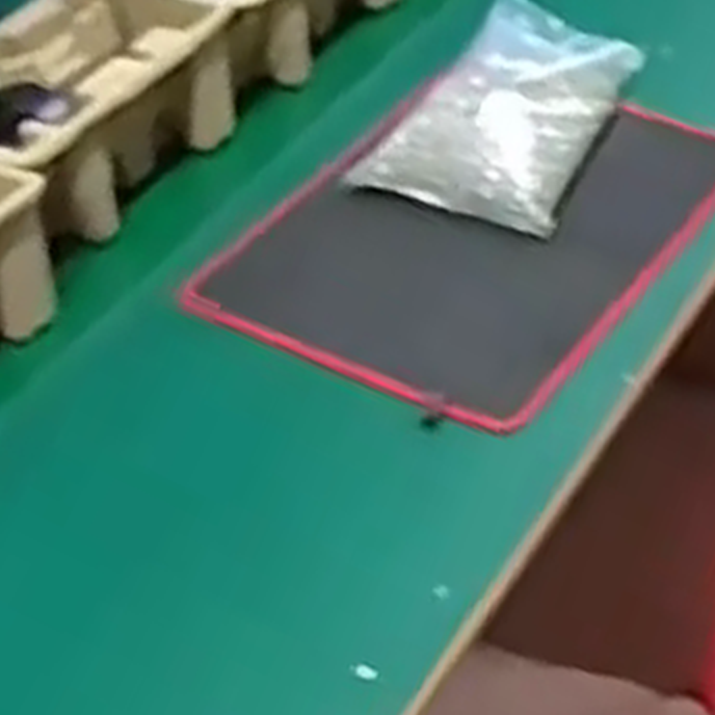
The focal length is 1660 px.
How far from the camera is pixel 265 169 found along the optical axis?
3.974ft

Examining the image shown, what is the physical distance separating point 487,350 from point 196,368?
0.189 m

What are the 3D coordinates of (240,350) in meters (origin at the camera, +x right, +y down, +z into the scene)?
(-0.076, -0.005, 1.098)

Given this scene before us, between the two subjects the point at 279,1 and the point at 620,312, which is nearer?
the point at 620,312

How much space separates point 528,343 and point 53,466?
0.984 ft

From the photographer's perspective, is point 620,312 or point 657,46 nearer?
point 620,312

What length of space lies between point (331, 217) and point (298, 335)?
0.105 metres

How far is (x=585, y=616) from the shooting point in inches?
74.99

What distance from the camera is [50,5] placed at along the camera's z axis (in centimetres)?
122.6

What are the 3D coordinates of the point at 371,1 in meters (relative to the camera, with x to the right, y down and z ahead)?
(0.011, -0.298, 1.382)

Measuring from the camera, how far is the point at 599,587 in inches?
74.79

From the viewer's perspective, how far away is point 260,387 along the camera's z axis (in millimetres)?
1078

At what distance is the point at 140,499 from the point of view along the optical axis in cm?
102.2

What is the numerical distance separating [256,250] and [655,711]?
652 millimetres

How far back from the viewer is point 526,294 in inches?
42.66

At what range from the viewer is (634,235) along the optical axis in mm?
1105

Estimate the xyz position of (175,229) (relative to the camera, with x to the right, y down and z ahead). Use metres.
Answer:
(-0.125, -0.089, 1.169)

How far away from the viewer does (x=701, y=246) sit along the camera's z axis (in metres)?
1.096

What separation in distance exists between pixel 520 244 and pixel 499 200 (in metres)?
0.036

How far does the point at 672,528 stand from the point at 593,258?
2.802 feet
